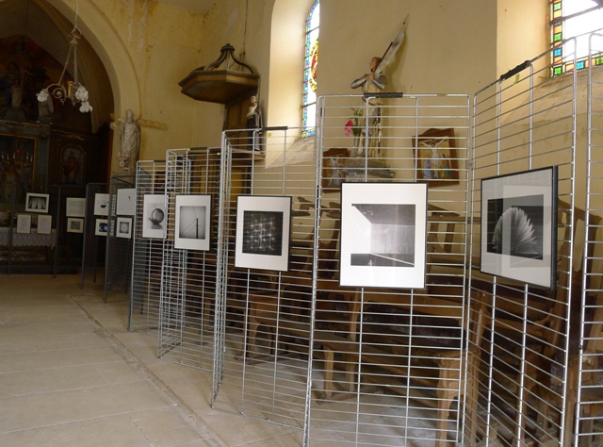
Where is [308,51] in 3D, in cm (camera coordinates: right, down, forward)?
(13, -316, 885)

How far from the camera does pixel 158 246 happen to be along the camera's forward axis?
822 centimetres

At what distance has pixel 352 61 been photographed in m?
6.51

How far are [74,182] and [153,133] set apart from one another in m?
5.25

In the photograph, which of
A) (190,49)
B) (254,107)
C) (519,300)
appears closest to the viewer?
(519,300)

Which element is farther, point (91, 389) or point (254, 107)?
point (254, 107)

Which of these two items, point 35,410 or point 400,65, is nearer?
point 35,410

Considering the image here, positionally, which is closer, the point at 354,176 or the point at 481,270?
the point at 481,270

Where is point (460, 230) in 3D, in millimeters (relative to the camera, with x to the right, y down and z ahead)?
(1607, 72, 4871)

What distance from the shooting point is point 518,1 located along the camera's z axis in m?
4.67

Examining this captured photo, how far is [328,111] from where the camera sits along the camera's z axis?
675 centimetres

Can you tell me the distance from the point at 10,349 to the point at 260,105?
222 inches

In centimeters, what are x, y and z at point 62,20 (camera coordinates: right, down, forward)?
(-614, -522, 1237)

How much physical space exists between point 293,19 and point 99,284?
21.1ft

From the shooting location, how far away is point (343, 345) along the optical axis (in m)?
3.67

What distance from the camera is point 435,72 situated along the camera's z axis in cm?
523

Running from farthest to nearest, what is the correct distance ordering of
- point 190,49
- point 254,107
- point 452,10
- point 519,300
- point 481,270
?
point 190,49, point 254,107, point 452,10, point 519,300, point 481,270

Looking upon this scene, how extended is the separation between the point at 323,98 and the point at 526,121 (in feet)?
8.11

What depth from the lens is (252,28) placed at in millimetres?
9273

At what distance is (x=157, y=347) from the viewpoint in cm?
485

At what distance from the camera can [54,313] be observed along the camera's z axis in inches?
268

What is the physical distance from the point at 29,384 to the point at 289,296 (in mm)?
2540

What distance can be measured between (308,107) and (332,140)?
7.04 feet
